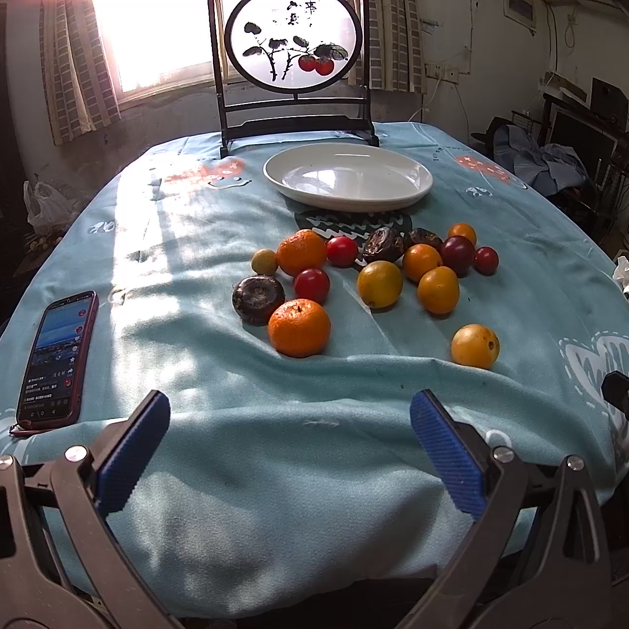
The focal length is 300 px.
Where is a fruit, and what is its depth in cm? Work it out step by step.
Pixel: (366, 281)
Edges: (370, 263), (390, 306)
Size in pixels = sqrt((390 - 370)**2 + (306 - 263)**2) = 47 px
Actual size ~ 3.9 cm
Distance from the camera = focal length * actual size / size in pixels = 300 * 3.9 / 47 = 24.9 cm
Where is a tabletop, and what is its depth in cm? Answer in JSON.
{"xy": [241, 436], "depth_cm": 15.2}
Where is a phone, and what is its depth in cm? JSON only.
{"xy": [58, 356], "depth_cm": 21.7}
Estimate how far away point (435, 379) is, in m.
0.181
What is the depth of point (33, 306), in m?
0.267
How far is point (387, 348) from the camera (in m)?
0.219
